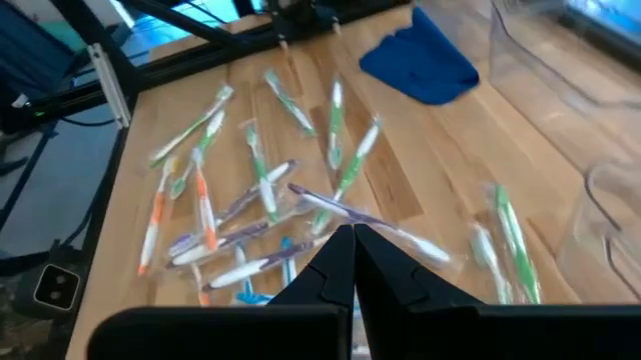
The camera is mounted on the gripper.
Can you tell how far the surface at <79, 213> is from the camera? 18 in.
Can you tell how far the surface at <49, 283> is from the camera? 13 in.
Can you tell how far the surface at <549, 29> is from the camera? 19 in.
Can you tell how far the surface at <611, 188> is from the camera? 12 in.
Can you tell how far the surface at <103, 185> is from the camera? 19 in.
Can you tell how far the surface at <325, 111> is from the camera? 19 in.
